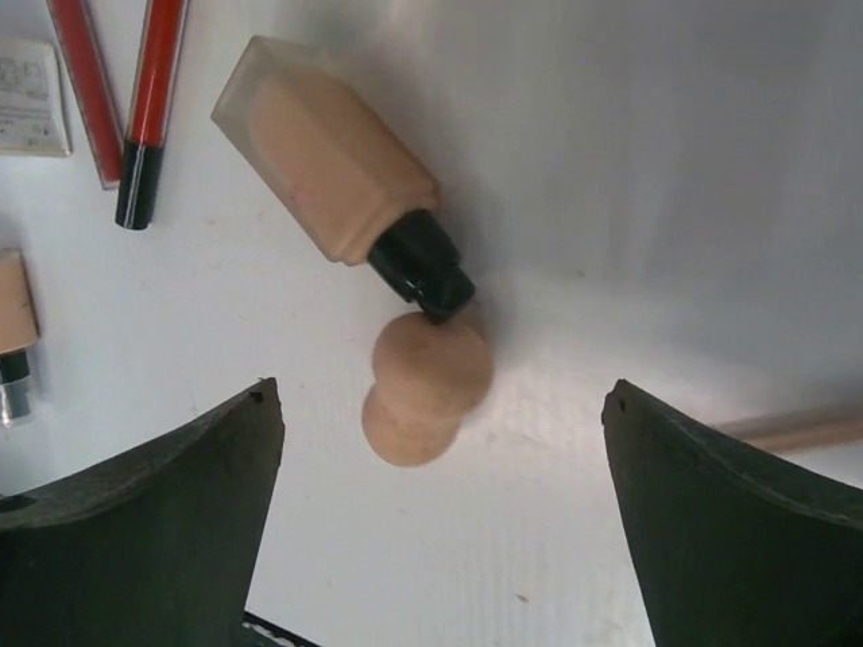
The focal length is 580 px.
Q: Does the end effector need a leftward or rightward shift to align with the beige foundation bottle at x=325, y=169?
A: Left
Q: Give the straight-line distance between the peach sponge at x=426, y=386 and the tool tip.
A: Approx. 2.0 centimeters
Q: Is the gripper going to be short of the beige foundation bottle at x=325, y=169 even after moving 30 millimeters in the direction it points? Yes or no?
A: Yes
